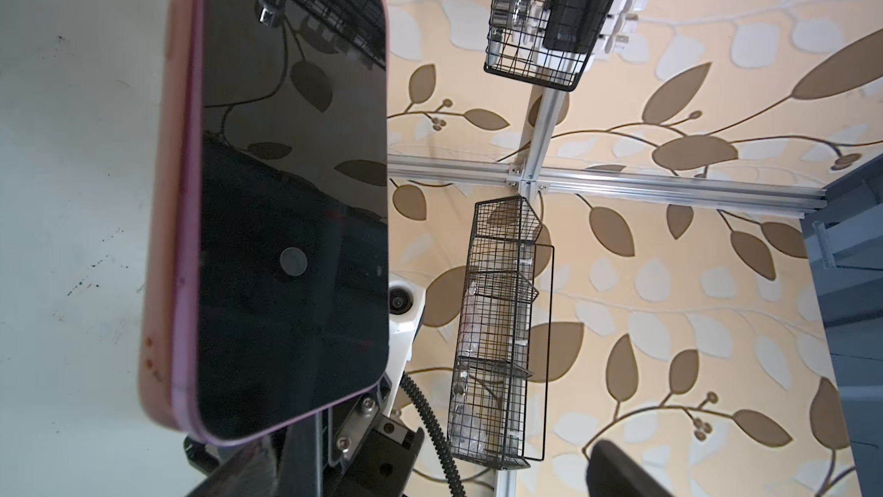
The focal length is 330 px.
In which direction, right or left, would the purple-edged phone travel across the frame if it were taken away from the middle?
left
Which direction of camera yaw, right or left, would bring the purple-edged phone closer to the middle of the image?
left
